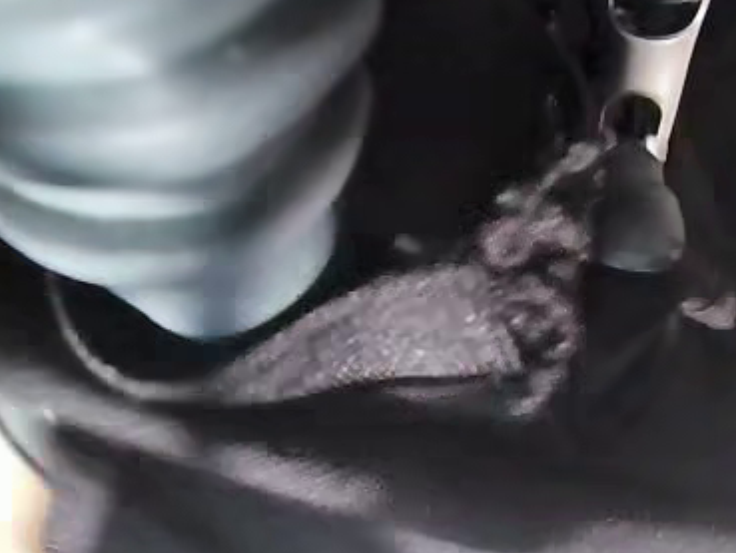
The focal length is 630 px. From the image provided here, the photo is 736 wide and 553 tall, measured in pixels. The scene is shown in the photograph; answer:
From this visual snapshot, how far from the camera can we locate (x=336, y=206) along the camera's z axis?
89 mm

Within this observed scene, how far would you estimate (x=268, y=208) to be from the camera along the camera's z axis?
7.5cm

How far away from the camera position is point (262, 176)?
0.07 meters

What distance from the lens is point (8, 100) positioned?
71mm

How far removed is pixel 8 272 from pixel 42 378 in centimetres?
1.4

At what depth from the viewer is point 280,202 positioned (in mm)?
77

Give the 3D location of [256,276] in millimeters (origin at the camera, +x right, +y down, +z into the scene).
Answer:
(-13, 0, 78)

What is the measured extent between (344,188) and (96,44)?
0.03 meters

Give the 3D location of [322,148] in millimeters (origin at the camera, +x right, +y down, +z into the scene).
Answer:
(-6, -16, 84)

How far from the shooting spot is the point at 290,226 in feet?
0.26

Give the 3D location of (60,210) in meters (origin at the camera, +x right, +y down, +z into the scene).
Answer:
(-0.033, -0.007, 0.073)

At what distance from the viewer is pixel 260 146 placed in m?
0.07

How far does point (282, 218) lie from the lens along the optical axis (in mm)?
77

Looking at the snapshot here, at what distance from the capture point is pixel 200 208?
7.0 centimetres
